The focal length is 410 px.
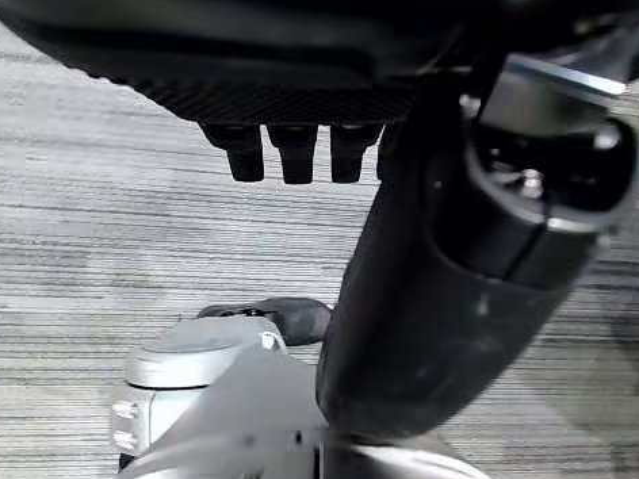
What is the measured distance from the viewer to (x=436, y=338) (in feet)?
0.199

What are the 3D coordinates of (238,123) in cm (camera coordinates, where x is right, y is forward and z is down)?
(-1.8, 9.1, -2.5)

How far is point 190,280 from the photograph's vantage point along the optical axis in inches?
22.34

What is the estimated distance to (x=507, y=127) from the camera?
5.2cm

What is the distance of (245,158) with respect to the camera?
5.44 inches

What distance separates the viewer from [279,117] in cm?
8.2

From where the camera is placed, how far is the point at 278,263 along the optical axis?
582mm

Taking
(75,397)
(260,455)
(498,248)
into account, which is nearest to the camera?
(498,248)

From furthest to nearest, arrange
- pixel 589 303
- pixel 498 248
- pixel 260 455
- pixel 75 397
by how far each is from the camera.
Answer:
pixel 589 303, pixel 75 397, pixel 260 455, pixel 498 248

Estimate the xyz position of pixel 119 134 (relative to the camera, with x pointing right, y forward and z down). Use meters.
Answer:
(-0.268, 0.562, -0.140)

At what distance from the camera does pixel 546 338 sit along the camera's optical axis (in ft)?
2.042

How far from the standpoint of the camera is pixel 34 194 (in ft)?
1.792

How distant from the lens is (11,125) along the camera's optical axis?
0.545m

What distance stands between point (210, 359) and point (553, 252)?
0.786 ft

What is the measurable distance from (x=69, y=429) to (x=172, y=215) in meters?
0.309

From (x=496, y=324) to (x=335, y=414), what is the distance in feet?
0.164

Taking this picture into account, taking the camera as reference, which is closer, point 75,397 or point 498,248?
point 498,248

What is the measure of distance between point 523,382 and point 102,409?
601mm

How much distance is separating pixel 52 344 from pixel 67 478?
0.577 ft

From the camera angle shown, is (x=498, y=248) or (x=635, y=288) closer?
(x=498, y=248)

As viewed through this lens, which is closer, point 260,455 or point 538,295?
point 538,295

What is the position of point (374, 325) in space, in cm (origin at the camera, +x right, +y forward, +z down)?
(0.9, 6.6, 1.4)

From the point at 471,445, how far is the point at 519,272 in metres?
0.664
